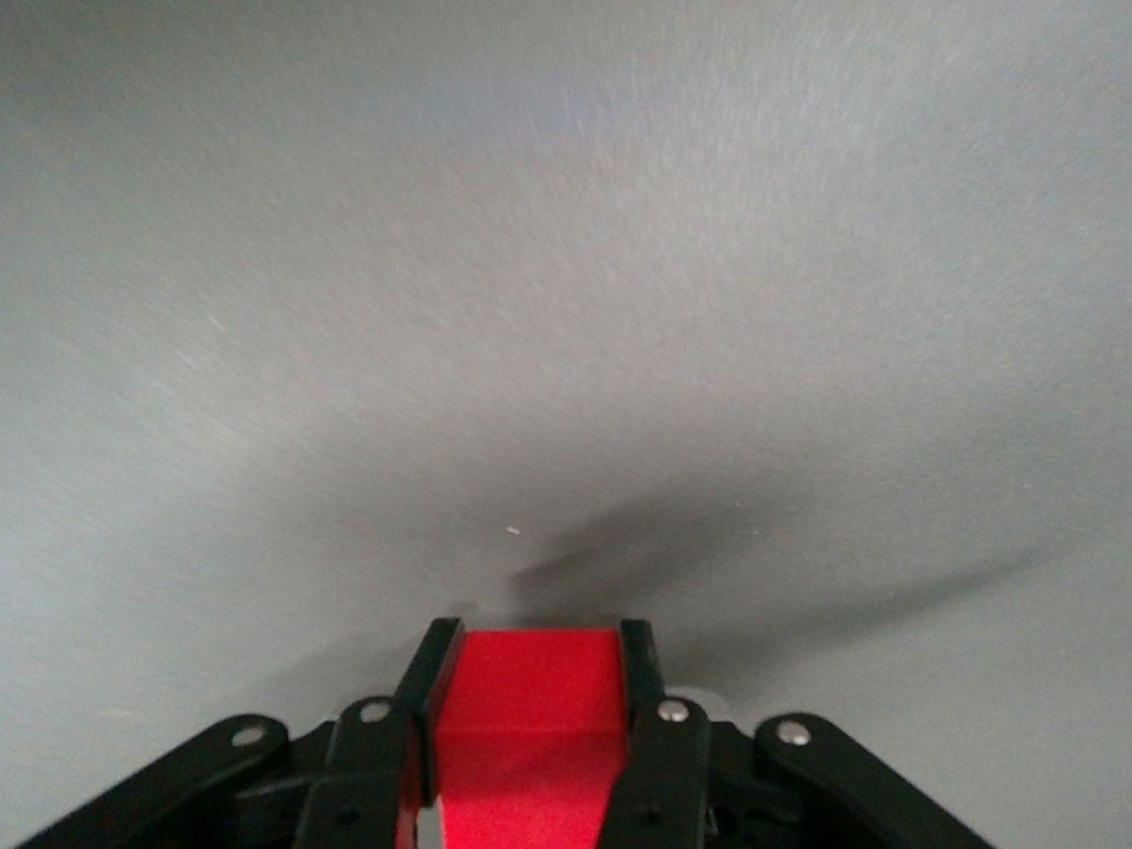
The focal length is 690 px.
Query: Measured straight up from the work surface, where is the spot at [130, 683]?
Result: It's 0.0 cm up.
